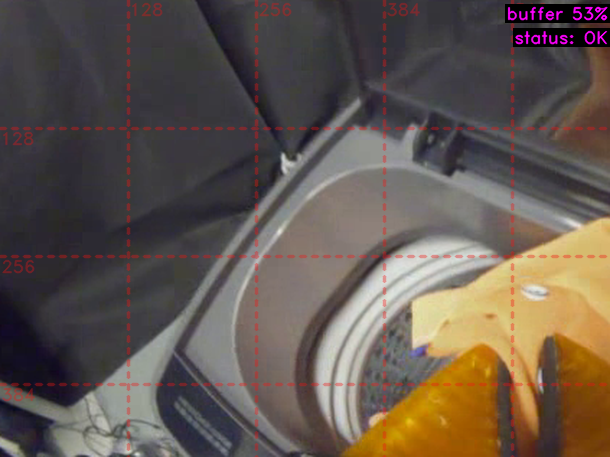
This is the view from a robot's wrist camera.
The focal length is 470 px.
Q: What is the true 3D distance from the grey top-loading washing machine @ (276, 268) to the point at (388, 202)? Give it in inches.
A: 3.3 inches
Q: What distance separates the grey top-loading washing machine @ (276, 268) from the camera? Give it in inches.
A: 10.8 inches
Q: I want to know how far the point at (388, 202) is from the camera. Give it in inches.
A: 11.2 inches
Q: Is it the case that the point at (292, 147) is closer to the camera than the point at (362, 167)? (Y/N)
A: N
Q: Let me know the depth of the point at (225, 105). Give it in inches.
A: 40.8 inches
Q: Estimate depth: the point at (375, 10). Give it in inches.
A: 8.9 inches
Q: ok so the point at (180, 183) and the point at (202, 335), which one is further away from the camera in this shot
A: The point at (180, 183)
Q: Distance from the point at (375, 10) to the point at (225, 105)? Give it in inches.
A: 33.8 inches
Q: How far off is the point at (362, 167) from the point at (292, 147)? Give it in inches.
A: 36.8 inches
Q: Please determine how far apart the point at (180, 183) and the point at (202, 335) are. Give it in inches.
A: 37.5 inches
